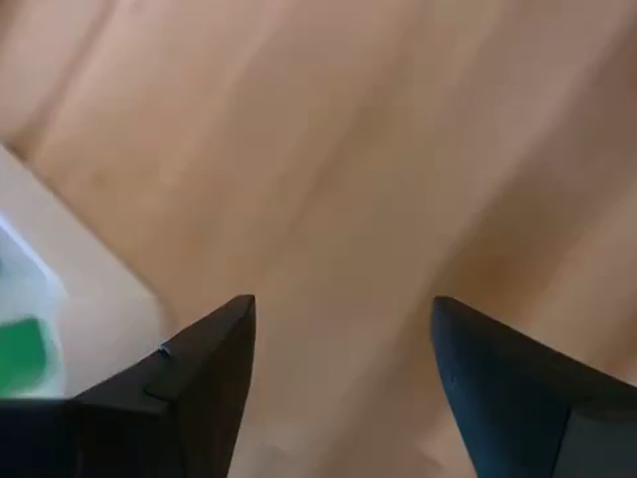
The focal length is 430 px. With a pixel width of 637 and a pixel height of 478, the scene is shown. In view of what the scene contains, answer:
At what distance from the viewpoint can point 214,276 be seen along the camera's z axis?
22.2 centimetres

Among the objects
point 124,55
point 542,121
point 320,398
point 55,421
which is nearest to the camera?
point 55,421

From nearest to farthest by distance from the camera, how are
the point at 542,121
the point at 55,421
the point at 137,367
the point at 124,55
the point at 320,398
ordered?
the point at 55,421 < the point at 137,367 < the point at 542,121 < the point at 320,398 < the point at 124,55

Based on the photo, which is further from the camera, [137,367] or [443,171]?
[443,171]

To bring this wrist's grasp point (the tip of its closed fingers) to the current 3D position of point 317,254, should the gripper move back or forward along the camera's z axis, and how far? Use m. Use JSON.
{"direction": "forward", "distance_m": 0.099}

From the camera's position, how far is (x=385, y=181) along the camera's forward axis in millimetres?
201

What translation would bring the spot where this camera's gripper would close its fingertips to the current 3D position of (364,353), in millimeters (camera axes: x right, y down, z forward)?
(13, 34, 93)

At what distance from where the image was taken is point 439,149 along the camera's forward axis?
19.5 centimetres

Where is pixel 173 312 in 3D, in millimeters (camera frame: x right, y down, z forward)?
(-78, 39, 228)

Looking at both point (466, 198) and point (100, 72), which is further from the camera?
point (100, 72)

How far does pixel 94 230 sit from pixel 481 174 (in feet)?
0.675

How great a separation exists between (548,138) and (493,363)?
14.0cm

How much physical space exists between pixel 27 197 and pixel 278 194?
136 mm

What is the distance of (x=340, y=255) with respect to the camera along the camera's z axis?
20.6 cm

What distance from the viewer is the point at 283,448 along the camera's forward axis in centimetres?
21.2

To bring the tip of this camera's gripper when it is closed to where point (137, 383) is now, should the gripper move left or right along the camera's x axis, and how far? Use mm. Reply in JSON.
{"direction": "left", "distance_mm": 35}

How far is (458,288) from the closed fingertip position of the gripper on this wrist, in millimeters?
99

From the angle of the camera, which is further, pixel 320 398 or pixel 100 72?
pixel 100 72

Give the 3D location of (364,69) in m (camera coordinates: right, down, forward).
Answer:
(0.021, -0.080, 0.204)

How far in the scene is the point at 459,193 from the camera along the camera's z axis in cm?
19.3

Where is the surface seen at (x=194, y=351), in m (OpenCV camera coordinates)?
(-0.021, 0.019, 0.072)

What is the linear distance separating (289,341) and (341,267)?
1.78 inches

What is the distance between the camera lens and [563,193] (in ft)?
0.599

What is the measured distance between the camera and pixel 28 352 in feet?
0.774

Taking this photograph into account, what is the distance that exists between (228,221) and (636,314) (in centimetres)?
18.5

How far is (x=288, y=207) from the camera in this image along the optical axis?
0.696 feet

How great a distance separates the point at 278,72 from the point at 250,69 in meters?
0.015
